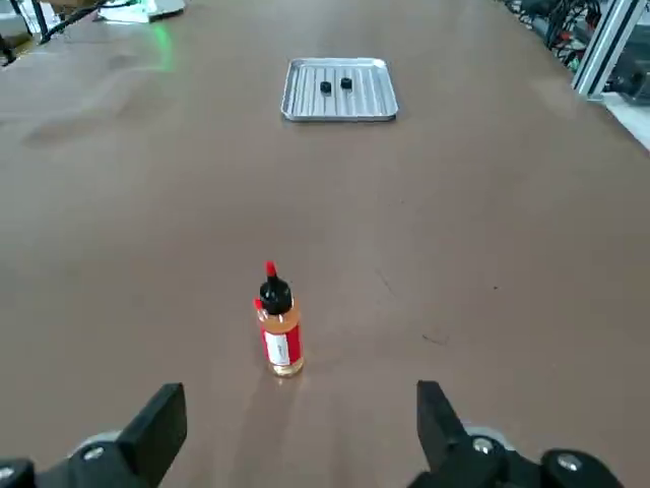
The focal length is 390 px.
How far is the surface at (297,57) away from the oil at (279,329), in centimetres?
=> approx. 75.3 cm
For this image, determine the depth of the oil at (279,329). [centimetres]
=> approx. 29.2 cm
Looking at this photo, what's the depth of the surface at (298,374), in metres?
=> approx. 0.343 m
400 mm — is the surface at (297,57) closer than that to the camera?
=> no
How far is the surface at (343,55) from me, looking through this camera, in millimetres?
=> approx. 874 mm
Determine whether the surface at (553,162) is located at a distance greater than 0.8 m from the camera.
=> no
